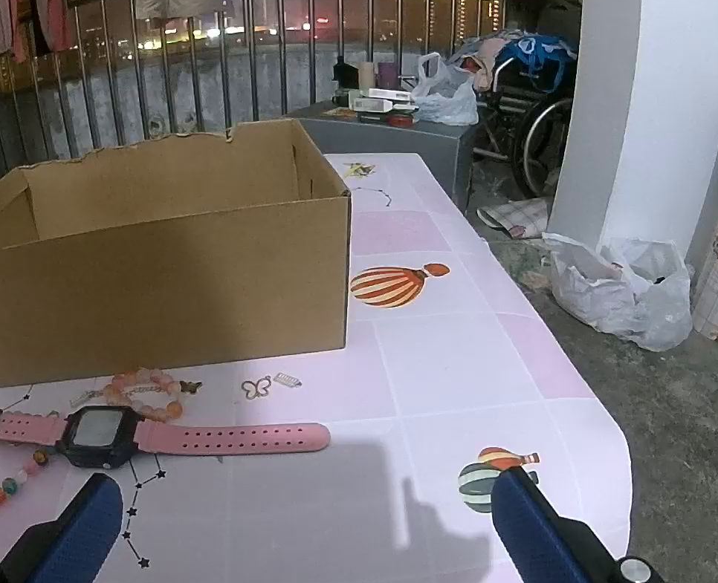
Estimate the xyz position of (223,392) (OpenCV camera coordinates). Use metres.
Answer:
(-0.085, 0.063, 0.273)

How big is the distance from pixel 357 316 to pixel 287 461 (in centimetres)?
14.1

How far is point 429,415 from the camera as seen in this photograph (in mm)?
266

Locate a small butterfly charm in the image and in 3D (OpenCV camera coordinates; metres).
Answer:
(257, 388), at (-0.064, 0.060, 0.278)

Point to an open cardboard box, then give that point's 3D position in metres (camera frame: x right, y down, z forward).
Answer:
[153,276], at (-0.117, -0.011, 0.244)

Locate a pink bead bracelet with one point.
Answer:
[149, 389]

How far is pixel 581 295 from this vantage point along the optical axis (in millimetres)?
1174

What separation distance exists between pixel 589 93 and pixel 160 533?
1.515m

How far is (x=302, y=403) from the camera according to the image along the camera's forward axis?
0.269 metres

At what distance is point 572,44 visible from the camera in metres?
1.455

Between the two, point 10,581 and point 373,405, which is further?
point 373,405

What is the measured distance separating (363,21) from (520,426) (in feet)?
7.730

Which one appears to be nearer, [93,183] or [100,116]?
[93,183]

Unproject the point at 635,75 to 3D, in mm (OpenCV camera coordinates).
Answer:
(778, -621, 995)

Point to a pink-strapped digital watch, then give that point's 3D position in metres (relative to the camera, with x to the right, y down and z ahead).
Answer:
(160, 434), at (-0.113, 0.080, 0.235)

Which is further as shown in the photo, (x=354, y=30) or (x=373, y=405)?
(x=354, y=30)

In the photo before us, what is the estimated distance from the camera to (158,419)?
24.5 centimetres

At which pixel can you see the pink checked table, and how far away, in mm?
(428, 336), 330 mm

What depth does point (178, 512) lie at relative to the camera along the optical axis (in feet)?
0.657

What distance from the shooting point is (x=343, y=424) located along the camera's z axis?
0.844 feet

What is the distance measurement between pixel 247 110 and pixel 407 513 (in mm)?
2389

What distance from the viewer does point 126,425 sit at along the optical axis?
227 millimetres
